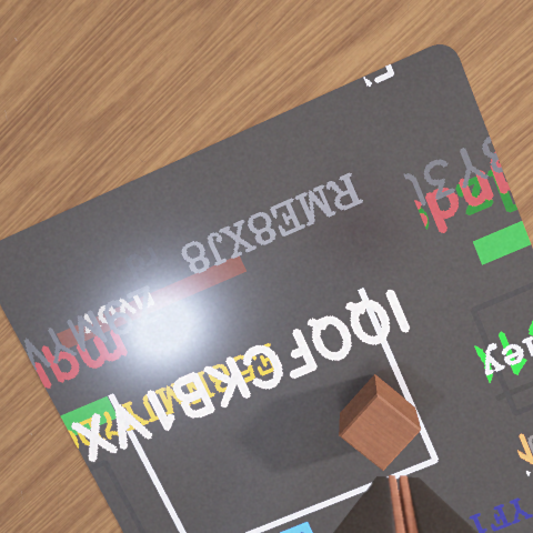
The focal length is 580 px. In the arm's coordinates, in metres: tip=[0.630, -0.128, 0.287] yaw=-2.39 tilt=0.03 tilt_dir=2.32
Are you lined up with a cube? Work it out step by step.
Cube: pixel (379, 422)
Spot straight below the gripper: (366, 284)
Gap right in the picture ~ 0.007 m
Gap up in the picture ~ -0.066 m
Picture right, in the arm's axes = (cos(yaw), sin(yaw)) = (cos(-2.39), sin(-2.39)) = (-0.731, -0.683)
Picture up, in the arm's axes = (-sin(yaw), cos(yaw)) = (0.683, -0.731)
Move = gap right * picture right + gap up * picture up = 0.007 * (-0.731, -0.683) + (-0.066) * (0.683, -0.731) = (-0.050, 0.043) m
Goal = tip + move = (0.630, -0.128) + (-0.050, 0.043) = (0.580, -0.085) m
Length of the move = sqrt((-0.050)**2 + 0.043**2) = 0.066 m
Lined up (within 0.02 m)? 0.066 >= 0.02, so no
